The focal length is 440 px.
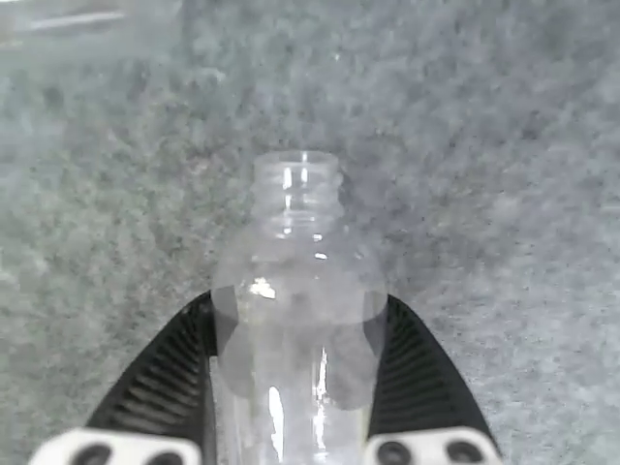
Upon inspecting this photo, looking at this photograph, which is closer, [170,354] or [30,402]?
[170,354]

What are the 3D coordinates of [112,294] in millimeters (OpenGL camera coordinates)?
(-59, -17, -126)

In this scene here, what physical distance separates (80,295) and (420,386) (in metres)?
0.097

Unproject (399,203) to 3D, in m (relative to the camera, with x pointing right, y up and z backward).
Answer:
(0.023, 0.008, -0.123)

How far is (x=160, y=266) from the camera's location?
0.409 ft

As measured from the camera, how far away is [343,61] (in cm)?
10.9

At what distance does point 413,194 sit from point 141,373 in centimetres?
8.1

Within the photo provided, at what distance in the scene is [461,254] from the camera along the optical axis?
0.429ft

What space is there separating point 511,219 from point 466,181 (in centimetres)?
1.9

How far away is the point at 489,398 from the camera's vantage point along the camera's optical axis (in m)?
0.153

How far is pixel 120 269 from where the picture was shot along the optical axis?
0.124 m

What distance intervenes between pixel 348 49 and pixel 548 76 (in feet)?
0.173

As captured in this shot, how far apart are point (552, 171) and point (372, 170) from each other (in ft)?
0.168

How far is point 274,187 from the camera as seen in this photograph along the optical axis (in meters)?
0.114

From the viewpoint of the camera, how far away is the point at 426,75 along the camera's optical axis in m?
0.111

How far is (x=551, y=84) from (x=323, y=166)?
63mm

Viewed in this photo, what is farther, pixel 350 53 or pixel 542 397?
pixel 542 397

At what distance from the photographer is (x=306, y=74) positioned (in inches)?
4.29

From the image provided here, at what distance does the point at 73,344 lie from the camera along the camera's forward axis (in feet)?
0.429

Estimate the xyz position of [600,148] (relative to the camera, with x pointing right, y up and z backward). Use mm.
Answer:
(78, 24, -122)

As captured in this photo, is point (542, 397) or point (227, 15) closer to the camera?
point (227, 15)
